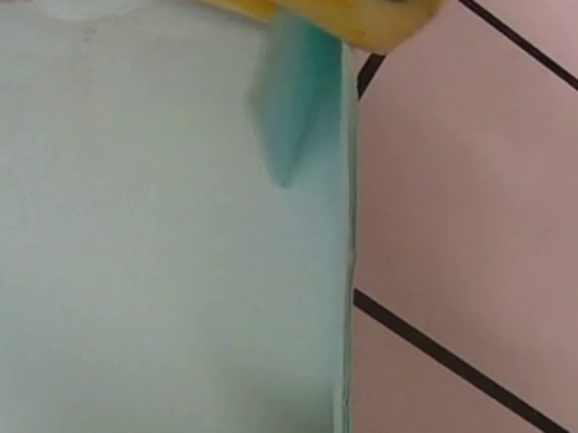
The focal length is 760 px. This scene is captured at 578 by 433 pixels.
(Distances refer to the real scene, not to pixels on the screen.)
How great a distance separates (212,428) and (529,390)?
0.090 metres

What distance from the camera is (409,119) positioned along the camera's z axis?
20.1cm

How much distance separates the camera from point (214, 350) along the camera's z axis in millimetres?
138

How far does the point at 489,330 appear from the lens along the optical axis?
18.8cm

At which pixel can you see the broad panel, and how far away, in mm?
(37, 315), 148 mm

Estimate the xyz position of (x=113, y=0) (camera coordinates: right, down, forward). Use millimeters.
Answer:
(-39, -48, 169)

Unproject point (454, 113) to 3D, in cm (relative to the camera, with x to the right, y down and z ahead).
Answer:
(4.6, -2.8, 20.6)

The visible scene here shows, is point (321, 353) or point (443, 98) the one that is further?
point (443, 98)

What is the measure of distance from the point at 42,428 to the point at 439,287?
9.7 cm

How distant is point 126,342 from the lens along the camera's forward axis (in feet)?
0.475

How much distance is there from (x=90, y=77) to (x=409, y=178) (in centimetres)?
8.2

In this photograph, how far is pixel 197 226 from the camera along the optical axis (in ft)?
0.483

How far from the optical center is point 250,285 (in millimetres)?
139

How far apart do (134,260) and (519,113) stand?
0.123 meters

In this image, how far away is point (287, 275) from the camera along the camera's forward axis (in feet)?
0.446

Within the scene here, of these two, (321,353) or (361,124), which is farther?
(361,124)

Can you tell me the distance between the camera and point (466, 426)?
177 mm

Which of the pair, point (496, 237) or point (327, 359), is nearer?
point (327, 359)
